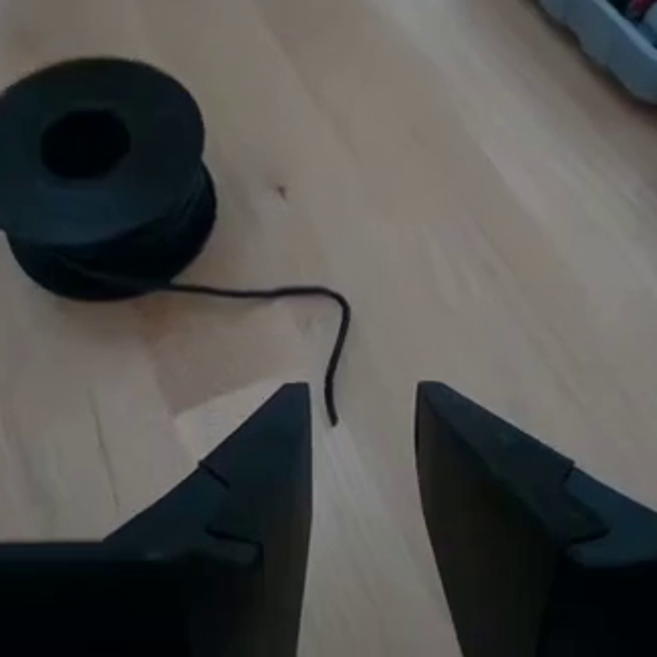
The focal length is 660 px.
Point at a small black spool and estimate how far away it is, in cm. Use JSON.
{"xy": [87, 180], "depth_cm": 17.4}
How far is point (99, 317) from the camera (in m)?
0.194
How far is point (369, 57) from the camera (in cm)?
24.6
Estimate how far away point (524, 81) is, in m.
0.241
